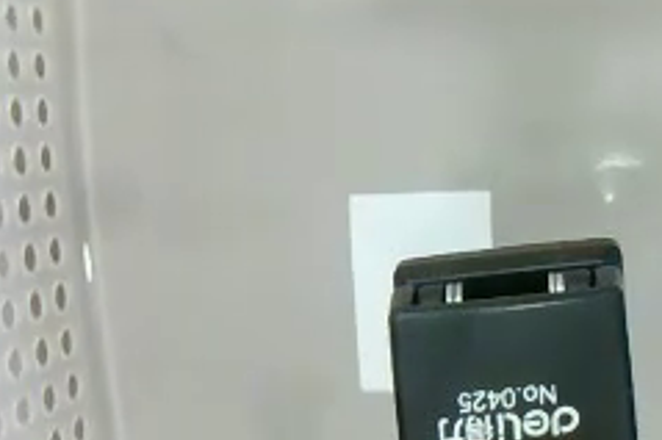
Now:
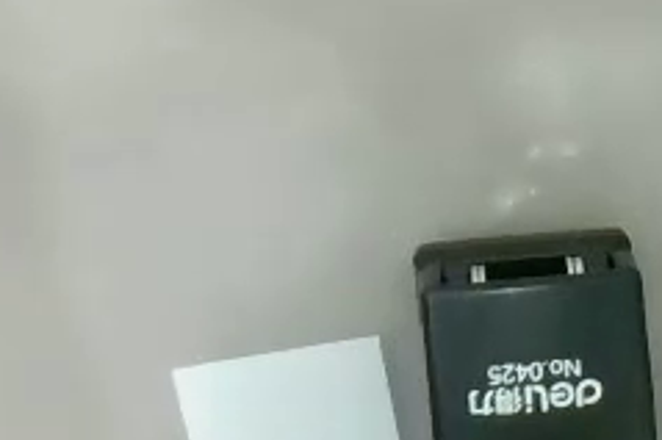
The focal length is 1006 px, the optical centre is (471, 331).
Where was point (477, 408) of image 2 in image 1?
moved
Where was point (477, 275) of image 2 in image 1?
moved
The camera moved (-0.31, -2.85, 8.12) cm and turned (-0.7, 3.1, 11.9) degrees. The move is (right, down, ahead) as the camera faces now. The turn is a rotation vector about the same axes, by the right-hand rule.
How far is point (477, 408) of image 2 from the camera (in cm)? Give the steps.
In image 1: it moved, so can't triangulate
Estimated depth ≈ 12.0 cm
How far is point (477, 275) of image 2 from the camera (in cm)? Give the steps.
In image 1: it moved, so can't triangulate
Estimated depth ≈ 12.2 cm
